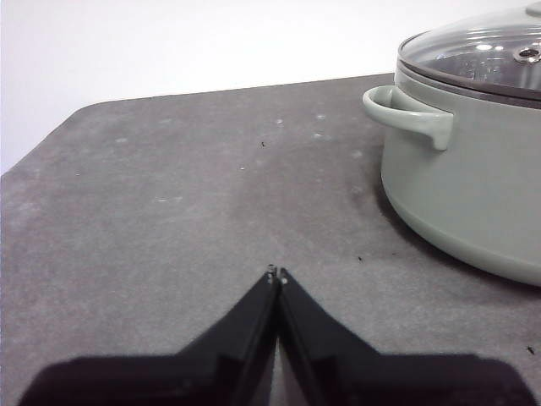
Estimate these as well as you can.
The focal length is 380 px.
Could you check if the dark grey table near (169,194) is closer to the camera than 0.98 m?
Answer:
Yes
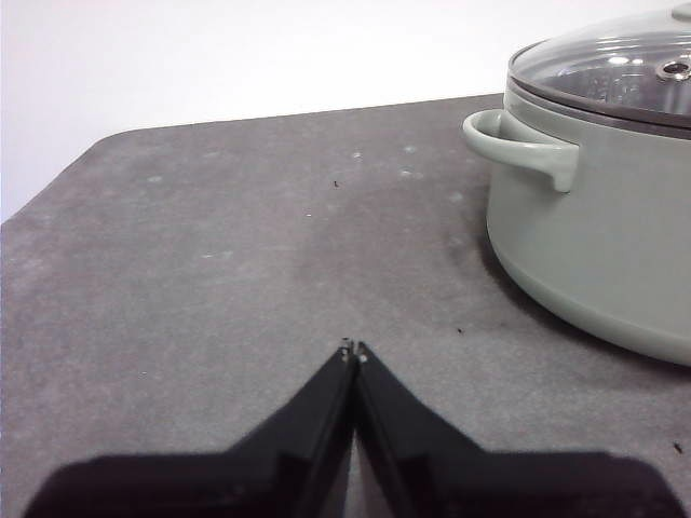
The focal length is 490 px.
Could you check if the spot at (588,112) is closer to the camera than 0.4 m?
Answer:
Yes
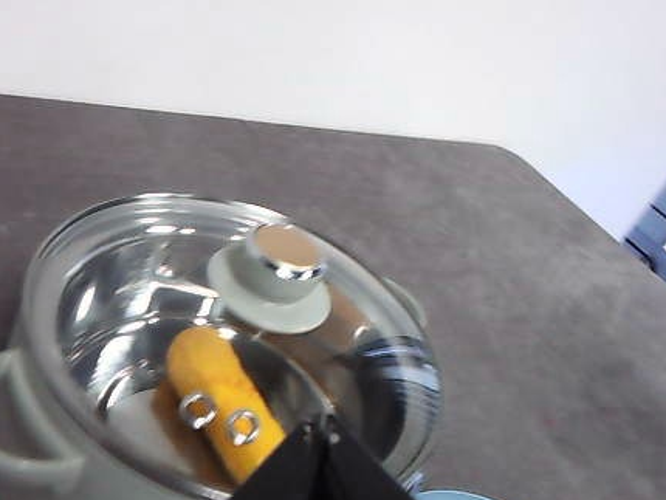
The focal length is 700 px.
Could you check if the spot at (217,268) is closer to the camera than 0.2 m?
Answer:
No
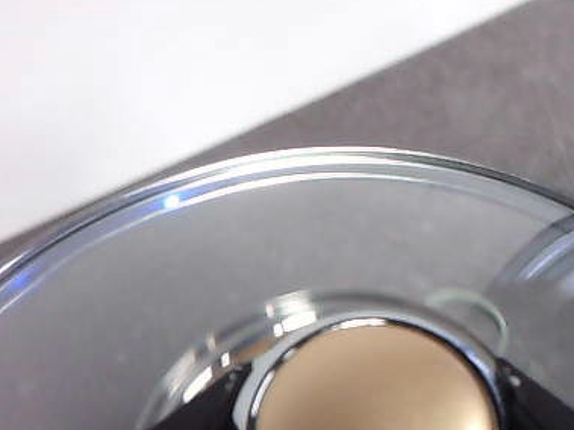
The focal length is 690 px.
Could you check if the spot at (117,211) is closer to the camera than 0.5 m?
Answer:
Yes
